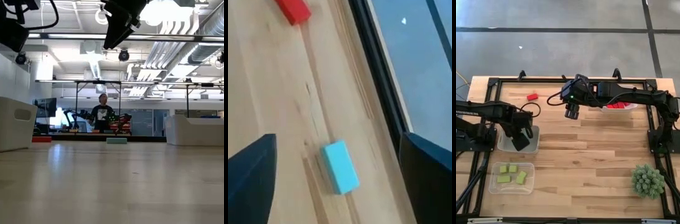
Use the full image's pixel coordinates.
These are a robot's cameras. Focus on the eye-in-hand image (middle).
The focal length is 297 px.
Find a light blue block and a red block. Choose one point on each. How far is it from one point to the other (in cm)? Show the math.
Light blue block: pixel (337, 168), depth ≈ 36.2 cm
Red block: pixel (289, 2), depth ≈ 40.3 cm
Difference across the image ≈ 22.4 cm
Depth difference = 40.3 - 36.2 = 4.1 cm
Distance = √(difference across the image² + depth difference²) = √(22.4² + 4.1²) = 22.8 cm
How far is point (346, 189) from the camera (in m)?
0.359
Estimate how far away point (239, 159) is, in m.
0.083
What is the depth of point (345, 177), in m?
0.362
